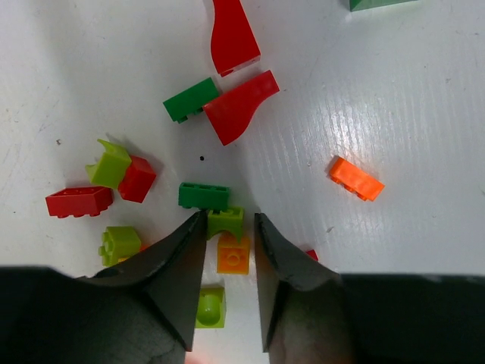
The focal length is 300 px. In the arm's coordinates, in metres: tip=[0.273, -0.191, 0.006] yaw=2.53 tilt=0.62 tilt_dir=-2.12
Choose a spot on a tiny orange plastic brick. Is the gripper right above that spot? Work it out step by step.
Tiny orange plastic brick: pixel (233, 253)
Going straight down, the gripper lands at: (229, 219)
Error right in the image ≈ 0.002 m
Error up in the image ≈ -0.015 m
Image right, in the arm's axes = (cos(yaw), sin(yaw)) = (cos(2.53), sin(2.53)) = (-0.819, 0.574)
Image up, in the arm's axes = (-sin(yaw), cos(yaw)) = (-0.574, -0.819)
Move = error right × image right + error up × image up = 0.002 × (-0.819, 0.574) + (-0.015) × (-0.574, -0.819) = (0.007, 0.013) m
Goal = tip + move = (0.273, -0.191) + (0.007, 0.013) = (0.280, -0.178) m
Distance to move = √(0.007² + 0.013²) = 0.015 m
Lined up (within 0.02 m)? 0.015 < 0.02, so yes
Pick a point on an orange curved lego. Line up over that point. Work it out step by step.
Orange curved lego: pixel (356, 181)
Going straight down, the gripper lands at: (229, 219)
Error right in the image ≈ 0.060 m
Error up in the image ≈ 0.021 m
Image right, in the arm's axes = (cos(yaw), sin(yaw)) = (cos(2.53), sin(2.53)) = (-0.819, 0.574)
Image up, in the arm's axes = (-sin(yaw), cos(yaw)) = (-0.574, -0.819)
Move = error right × image right + error up × image up = 0.060 × (-0.819, 0.574) + 0.021 × (-0.574, -0.819) = (-0.061, 0.017) m
Goal = tip + move = (0.273, -0.191) + (-0.061, 0.017) = (0.212, -0.174) m
Distance to move = √((-0.061)² + 0.017²) = 0.063 m
Lined up to begin with (within 0.02 m)? 0.063 ≥ 0.02, so no
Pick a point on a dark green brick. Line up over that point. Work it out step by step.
Dark green brick: pixel (189, 101)
Going straight down, the gripper lands at: (229, 219)
Error right in the image ≈ -0.017 m
Error up in the image ≈ 0.056 m
Image right, in the arm's axes = (cos(yaw), sin(yaw)) = (cos(2.53), sin(2.53)) = (-0.819, 0.574)
Image up, in the arm's axes = (-sin(yaw), cos(yaw)) = (-0.574, -0.819)
Move = error right × image right + error up × image up = -0.017 × (-0.819, 0.574) + 0.056 × (-0.574, -0.819) = (-0.018, -0.056) m
Goal = tip + move = (0.273, -0.191) + (-0.018, -0.056) = (0.255, -0.247) m
Distance to move = √((-0.018)² + (-0.056)²) = 0.059 m
Lined up to begin with (within 0.02 m)? 0.059 ≥ 0.02, so no
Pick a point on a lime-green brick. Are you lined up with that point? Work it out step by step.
Lime-green brick: pixel (107, 174)
Going straight down, the gripper lands at: (229, 219)
Error right in the image ≈ -0.054 m
Error up in the image ≈ 0.025 m
Image right, in the arm's axes = (cos(yaw), sin(yaw)) = (cos(2.53), sin(2.53)) = (-0.819, 0.574)
Image up, in the arm's axes = (-sin(yaw), cos(yaw)) = (-0.574, -0.819)
Move = error right × image right + error up × image up = -0.054 × (-0.819, 0.574) + 0.025 × (-0.574, -0.819) = (0.030, -0.051) m
Goal = tip + move = (0.273, -0.191) + (0.030, -0.051) = (0.303, -0.242) m
Distance to move = √(0.030² + (-0.051)²) = 0.059 m
Lined up (within 0.02 m)? 0.059 ≥ 0.02, so no
